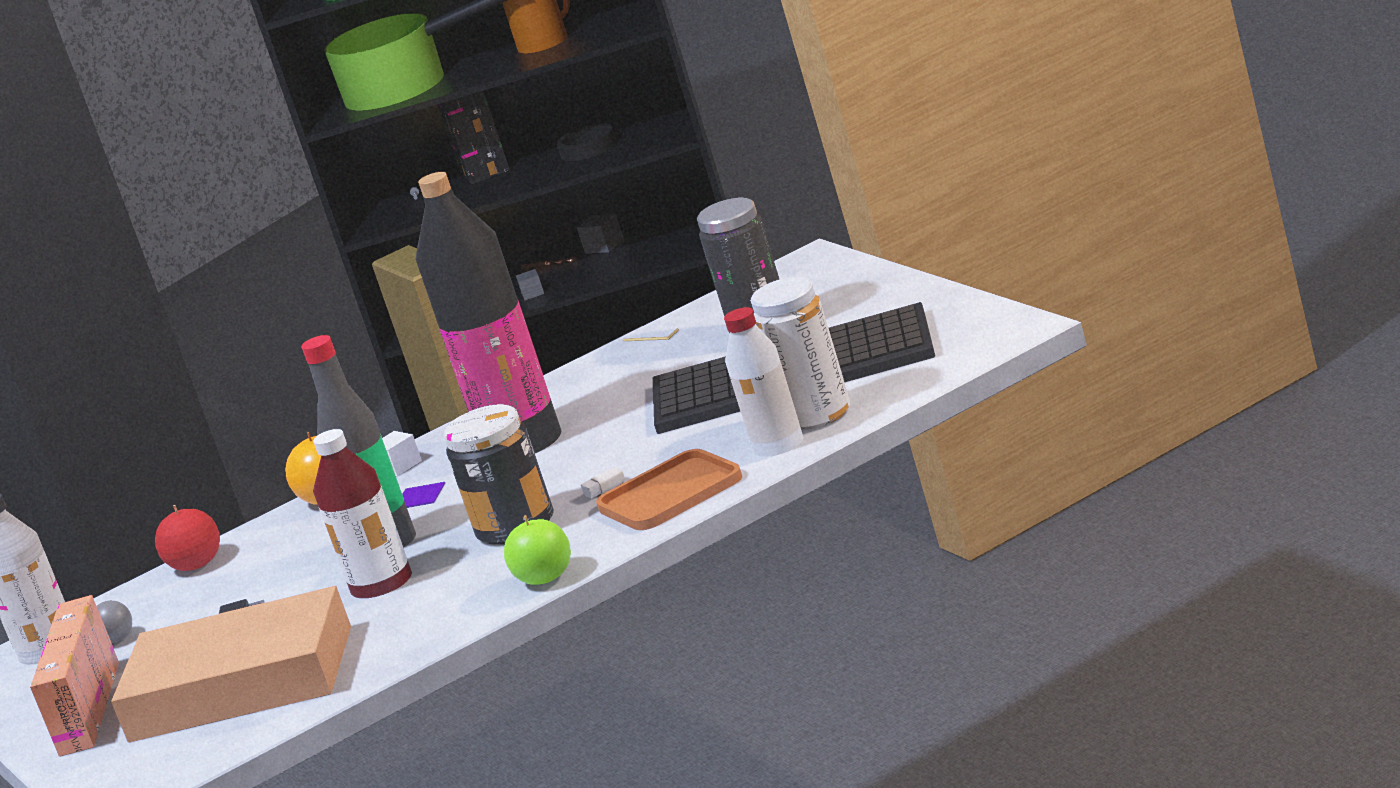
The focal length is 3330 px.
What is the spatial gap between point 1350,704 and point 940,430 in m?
0.769

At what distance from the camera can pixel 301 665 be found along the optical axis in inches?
123.02

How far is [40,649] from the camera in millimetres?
3390

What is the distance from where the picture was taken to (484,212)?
18.131ft

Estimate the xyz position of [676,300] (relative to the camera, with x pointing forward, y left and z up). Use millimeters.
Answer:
(5607, 40, 157)

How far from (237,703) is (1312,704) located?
1421mm

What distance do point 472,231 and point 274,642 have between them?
52.1 cm

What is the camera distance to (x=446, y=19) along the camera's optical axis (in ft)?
17.174

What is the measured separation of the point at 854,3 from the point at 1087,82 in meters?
0.392

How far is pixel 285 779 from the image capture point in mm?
4543

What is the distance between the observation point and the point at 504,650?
10.413 ft

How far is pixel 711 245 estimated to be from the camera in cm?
357.8

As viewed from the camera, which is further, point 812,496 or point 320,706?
point 812,496

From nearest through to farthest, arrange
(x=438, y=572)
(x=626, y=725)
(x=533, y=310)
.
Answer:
(x=438, y=572) → (x=626, y=725) → (x=533, y=310)

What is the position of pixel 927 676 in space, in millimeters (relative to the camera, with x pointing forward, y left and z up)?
(4289, -293, -364)

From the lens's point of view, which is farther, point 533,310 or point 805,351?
point 533,310

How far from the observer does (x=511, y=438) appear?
330.1 centimetres
